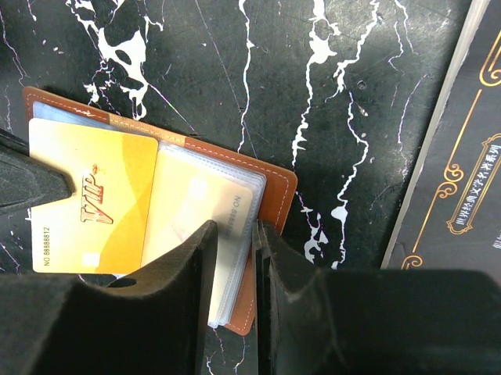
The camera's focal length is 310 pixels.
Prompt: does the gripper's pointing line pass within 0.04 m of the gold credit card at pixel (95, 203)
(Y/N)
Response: N.

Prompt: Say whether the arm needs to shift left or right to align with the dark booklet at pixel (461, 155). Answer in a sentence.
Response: From the hand's current position, the dark booklet at pixel (461, 155) is to the right.

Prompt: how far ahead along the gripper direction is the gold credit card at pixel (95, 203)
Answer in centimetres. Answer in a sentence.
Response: Looking down the gripper's axis, the fingertips are behind the gold credit card at pixel (95, 203) by 1.2 cm.

